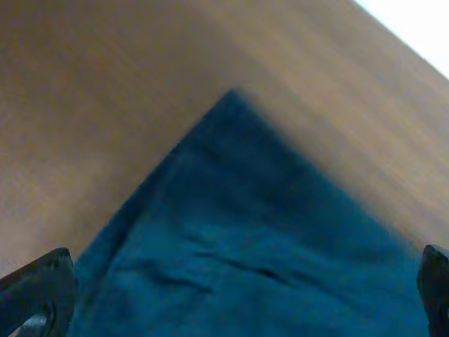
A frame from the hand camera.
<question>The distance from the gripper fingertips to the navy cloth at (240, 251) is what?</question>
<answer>5.4 inches.</answer>
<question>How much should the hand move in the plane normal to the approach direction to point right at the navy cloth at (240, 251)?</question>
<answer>Left 0.2 inches, down 3.6 inches.</answer>
